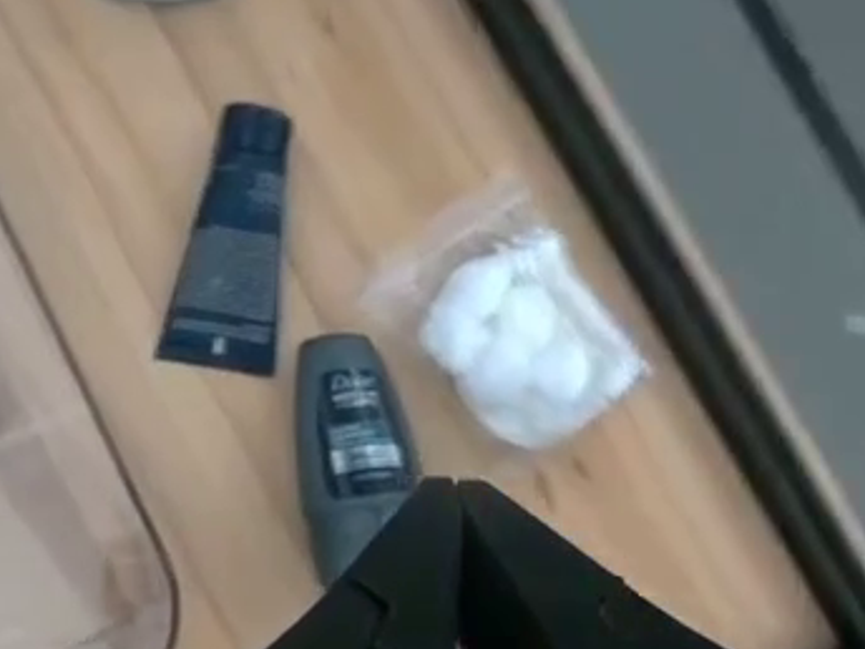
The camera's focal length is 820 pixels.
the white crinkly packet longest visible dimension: 4.2 in.
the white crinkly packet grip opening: 2.8 in.
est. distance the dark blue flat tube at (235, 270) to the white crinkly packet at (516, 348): 4.6 in.
